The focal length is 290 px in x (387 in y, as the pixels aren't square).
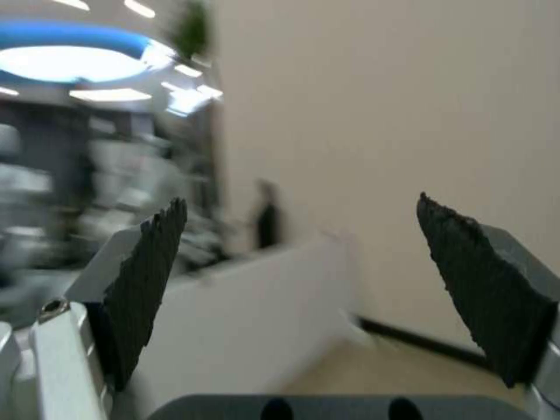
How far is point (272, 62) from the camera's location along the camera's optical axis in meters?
1.779

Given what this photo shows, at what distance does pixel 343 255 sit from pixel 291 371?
49.8 centimetres

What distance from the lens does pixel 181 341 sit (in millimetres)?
862

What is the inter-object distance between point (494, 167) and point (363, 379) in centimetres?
78.7

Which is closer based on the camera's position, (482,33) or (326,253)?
(482,33)

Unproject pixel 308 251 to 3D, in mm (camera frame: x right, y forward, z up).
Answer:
(127, 1263, -131)

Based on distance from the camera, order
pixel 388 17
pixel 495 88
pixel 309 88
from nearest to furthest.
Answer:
pixel 495 88 → pixel 388 17 → pixel 309 88

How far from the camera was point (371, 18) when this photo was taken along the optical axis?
1.295m

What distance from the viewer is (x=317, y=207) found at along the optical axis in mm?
1650

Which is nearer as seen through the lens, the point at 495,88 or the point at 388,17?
the point at 495,88

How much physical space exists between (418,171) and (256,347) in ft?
2.866

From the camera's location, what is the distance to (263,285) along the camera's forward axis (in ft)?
3.558

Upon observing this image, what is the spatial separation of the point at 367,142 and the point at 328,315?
655 mm

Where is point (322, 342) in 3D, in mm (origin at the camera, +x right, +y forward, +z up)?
(200, 1331, -457)

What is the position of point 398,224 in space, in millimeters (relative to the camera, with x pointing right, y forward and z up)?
(552, 1323, -42)

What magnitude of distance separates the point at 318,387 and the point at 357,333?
387mm

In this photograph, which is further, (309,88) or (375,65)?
(309,88)

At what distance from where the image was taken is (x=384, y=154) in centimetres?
133.4

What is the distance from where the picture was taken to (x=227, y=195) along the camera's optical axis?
7.528 feet

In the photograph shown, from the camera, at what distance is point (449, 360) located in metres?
1.208

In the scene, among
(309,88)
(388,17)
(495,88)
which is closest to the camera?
(495,88)

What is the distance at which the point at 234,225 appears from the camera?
228.0 cm

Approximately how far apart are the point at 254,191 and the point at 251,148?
0.747 ft
